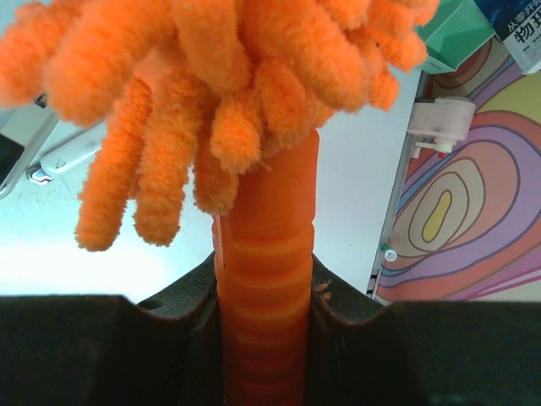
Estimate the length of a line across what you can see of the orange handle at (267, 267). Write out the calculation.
Real span ≈ 2.4 cm
Opposite edges: (215, 265), (311, 270)
Span in the image = √((311 - 215)² + (270 - 265)²) = 96 px
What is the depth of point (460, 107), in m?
0.51
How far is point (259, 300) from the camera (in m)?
0.08
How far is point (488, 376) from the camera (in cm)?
3.1
